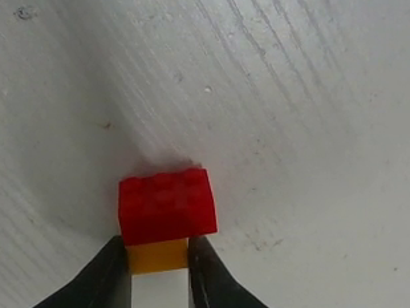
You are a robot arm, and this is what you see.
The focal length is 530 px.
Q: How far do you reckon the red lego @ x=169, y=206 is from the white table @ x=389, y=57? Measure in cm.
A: Around 6.9 centimeters
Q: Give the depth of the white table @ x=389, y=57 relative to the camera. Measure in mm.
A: Around 139 millimeters
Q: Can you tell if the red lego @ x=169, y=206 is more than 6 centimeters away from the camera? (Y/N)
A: Y
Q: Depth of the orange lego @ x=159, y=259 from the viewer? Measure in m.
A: Around 0.141 meters
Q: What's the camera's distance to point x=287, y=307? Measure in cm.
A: Around 17.6 centimeters
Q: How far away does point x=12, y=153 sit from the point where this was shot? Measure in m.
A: Around 0.130 meters
